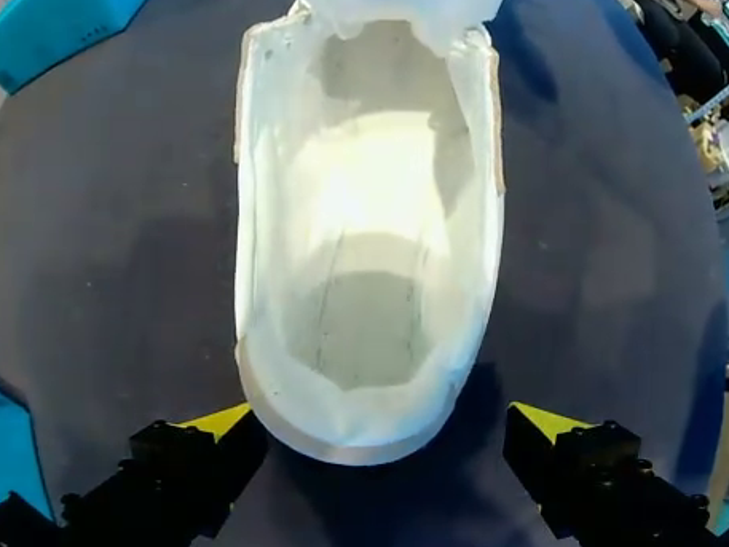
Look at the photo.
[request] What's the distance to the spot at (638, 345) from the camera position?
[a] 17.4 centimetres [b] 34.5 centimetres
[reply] [a] 17.4 centimetres
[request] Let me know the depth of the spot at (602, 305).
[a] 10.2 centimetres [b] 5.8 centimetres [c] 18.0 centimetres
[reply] [c] 18.0 centimetres
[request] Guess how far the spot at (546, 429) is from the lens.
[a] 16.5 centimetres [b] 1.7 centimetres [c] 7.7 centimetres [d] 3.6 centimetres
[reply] [c] 7.7 centimetres
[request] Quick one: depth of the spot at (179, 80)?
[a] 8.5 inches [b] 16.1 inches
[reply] [a] 8.5 inches
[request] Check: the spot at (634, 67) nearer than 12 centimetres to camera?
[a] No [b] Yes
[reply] [a] No
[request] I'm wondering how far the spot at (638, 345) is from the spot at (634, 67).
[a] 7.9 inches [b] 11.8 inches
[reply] [b] 11.8 inches
